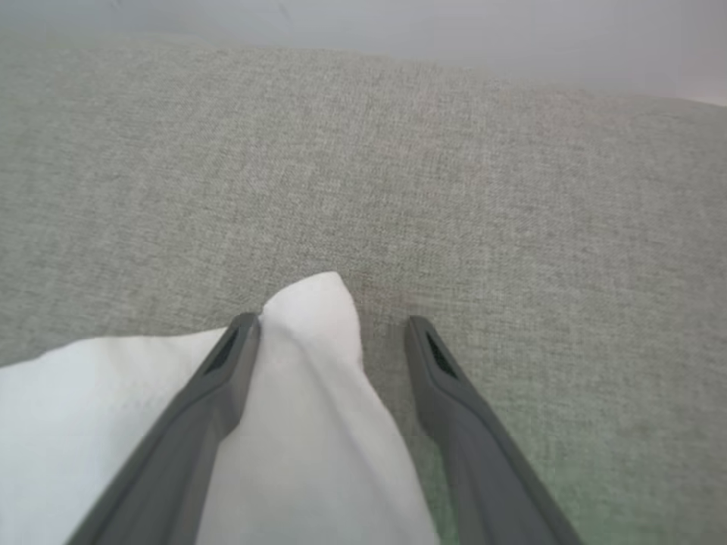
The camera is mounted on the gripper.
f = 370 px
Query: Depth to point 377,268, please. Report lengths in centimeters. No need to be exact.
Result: Somewhere near 12 cm.
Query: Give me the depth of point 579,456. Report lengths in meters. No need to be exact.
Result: That's 0.10 m.
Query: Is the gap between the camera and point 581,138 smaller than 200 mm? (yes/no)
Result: Yes.
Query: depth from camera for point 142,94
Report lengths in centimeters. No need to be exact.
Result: Maybe 15 cm.
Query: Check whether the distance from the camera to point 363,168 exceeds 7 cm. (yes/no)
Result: Yes.
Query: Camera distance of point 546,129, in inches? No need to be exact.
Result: 6 in.
